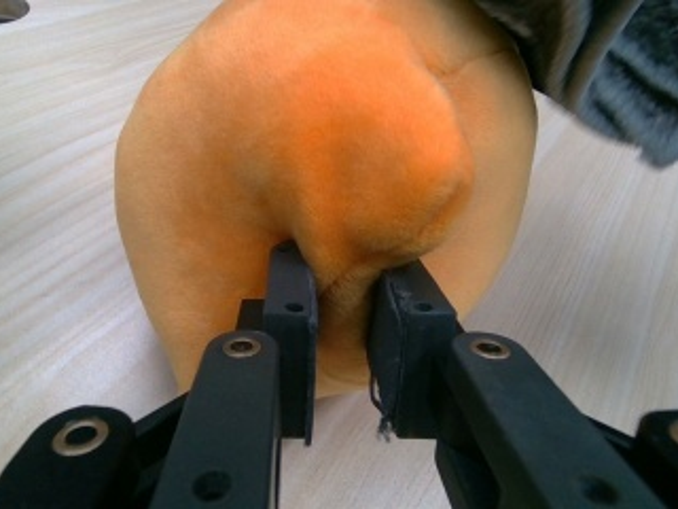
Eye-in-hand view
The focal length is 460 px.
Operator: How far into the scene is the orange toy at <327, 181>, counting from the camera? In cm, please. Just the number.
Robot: 8.7
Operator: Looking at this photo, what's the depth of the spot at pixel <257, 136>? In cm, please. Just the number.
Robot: 8.7
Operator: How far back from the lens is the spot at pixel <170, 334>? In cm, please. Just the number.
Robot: 11.5
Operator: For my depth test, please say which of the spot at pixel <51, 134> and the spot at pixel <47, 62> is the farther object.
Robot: spot at pixel <47, 62>
